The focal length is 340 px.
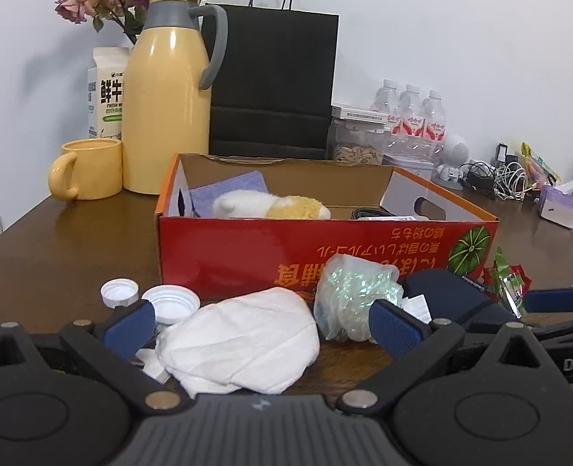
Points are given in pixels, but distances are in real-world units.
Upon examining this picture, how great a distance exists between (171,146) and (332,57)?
1.101 ft

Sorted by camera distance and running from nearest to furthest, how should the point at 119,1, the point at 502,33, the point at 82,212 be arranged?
the point at 82,212 → the point at 119,1 → the point at 502,33

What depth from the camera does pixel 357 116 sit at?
566mm

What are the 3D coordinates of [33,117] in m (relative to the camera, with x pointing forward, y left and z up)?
(0.590, 0.590, 0.268)

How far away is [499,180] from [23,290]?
0.980 meters

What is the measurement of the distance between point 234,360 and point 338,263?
0.306 ft

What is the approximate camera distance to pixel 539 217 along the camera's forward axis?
0.634 metres

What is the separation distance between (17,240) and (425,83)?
855 millimetres

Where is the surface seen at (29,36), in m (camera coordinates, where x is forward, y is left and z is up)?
(0.509, 0.593, 0.457)

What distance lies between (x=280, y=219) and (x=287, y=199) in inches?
3.28

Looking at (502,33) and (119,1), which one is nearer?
(119,1)

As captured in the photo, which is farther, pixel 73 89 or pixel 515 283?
pixel 73 89

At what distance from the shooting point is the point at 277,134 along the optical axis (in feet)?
1.978

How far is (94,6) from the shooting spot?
380 millimetres

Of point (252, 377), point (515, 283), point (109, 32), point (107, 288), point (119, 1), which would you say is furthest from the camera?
point (109, 32)

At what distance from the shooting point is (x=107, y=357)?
72 mm

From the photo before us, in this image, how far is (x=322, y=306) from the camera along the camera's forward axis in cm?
21.4

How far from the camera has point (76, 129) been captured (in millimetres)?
626

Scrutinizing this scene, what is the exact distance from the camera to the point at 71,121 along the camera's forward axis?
61.7 centimetres

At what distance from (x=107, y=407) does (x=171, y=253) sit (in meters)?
0.183

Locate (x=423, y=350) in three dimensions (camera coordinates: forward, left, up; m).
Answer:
(0.081, -0.037, -0.032)

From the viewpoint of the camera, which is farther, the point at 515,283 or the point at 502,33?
the point at 502,33

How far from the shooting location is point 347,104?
2.329ft
